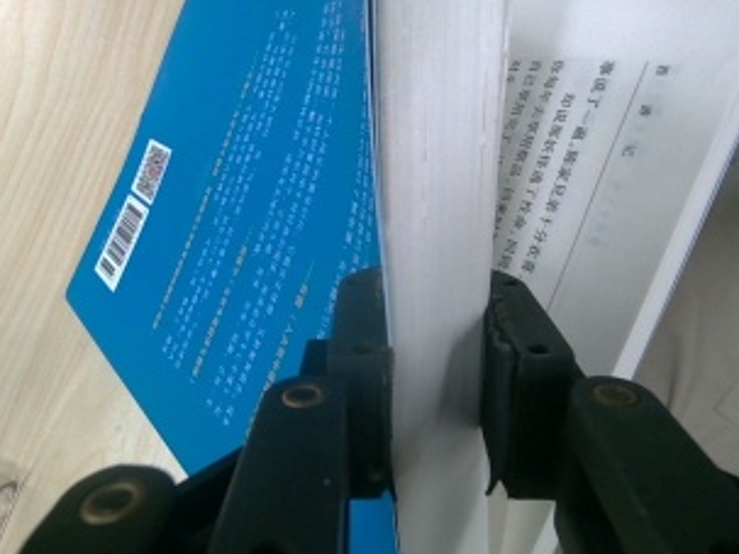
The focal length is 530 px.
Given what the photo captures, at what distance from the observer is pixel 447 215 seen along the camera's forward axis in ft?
0.258

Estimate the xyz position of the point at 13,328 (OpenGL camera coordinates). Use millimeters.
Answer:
(-191, -27, -284)

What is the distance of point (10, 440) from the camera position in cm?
28.0

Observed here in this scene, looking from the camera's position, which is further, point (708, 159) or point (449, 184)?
point (708, 159)

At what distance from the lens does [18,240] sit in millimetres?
287

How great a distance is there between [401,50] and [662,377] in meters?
0.336

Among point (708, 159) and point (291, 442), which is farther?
point (708, 159)

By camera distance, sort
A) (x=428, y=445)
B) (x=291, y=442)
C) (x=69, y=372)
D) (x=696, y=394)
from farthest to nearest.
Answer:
1. (x=696, y=394)
2. (x=69, y=372)
3. (x=428, y=445)
4. (x=291, y=442)

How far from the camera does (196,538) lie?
6.3cm

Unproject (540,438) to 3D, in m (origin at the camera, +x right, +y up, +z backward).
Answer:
(0.025, -0.024, -0.078)

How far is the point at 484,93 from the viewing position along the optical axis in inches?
2.87

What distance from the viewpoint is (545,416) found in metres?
0.077

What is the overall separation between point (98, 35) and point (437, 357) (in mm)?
301

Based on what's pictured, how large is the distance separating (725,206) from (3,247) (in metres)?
0.432

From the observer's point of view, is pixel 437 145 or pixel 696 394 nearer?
pixel 437 145

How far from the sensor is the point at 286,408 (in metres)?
0.069

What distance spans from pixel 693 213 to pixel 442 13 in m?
0.085

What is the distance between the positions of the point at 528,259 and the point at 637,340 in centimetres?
3.3

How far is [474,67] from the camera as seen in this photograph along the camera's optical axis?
7.1 cm

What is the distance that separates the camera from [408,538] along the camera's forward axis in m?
0.096

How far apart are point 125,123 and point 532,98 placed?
0.230 metres

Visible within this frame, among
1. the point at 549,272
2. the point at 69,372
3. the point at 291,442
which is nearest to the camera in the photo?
the point at 291,442

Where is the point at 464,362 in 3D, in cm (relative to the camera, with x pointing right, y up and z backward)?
(1.6, -1.4, -8.9)
